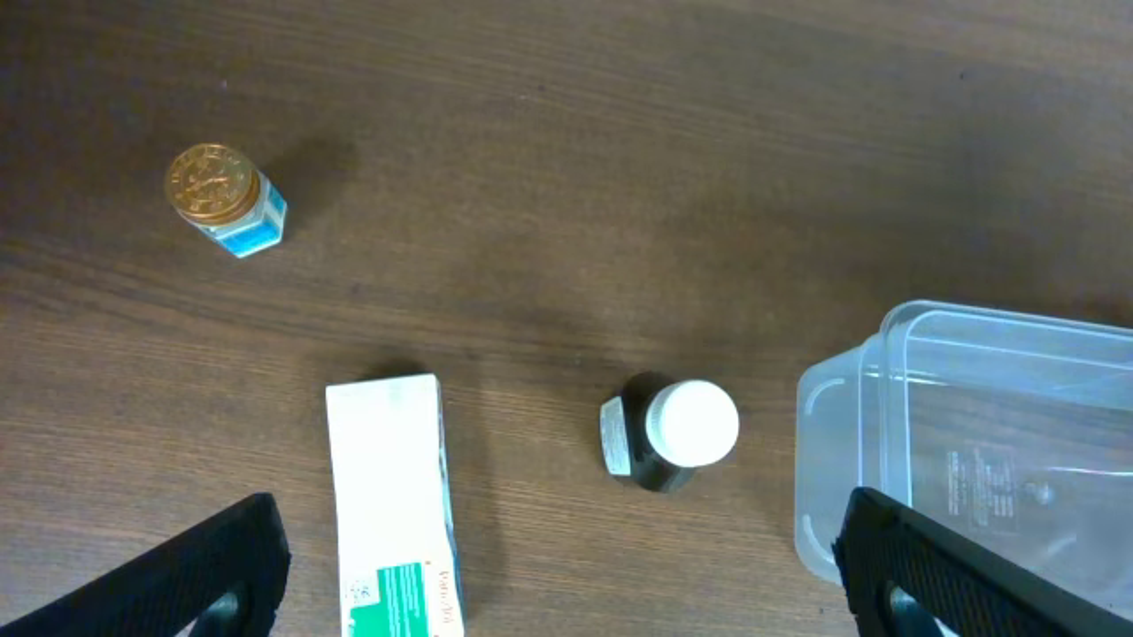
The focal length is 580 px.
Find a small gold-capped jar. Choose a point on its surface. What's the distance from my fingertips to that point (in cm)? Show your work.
Where the fingertips would meet: pixel (563, 523), depth ~ 9.5 cm
Small gold-capped jar: pixel (222, 193), depth ~ 26.6 cm
Forward = object depth - fingertip depth = 26.6 - 9.5 = 17.1 cm
Right of the fingertips ~ -16.0 cm
Down from the fingertips ~ -9.3 cm
Distance = sqrt(forward**2 + right**2 + down**2) = sqrt(17.1**2 + (-16.0)**2 + (-9.3)**2) = 25.2 cm
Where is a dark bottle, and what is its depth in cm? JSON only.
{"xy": [670, 422], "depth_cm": 20.1}
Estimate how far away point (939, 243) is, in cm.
36.4
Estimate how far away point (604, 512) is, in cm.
29.7
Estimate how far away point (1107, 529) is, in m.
0.33
